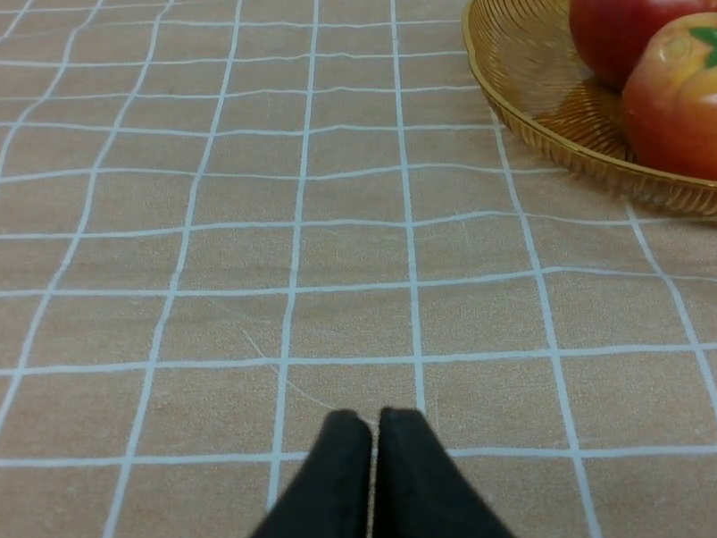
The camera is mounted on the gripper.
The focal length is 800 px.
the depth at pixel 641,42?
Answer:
370 millimetres from the camera.
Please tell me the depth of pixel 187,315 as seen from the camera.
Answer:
Close to 301 millimetres.
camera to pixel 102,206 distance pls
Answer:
Looks like 353 millimetres.
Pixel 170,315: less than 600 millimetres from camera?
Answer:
yes
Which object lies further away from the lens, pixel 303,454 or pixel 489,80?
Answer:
That's pixel 489,80.
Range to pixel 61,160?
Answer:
About 381 millimetres from the camera.
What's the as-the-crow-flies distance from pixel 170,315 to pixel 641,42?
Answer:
Best guess: 244 millimetres.
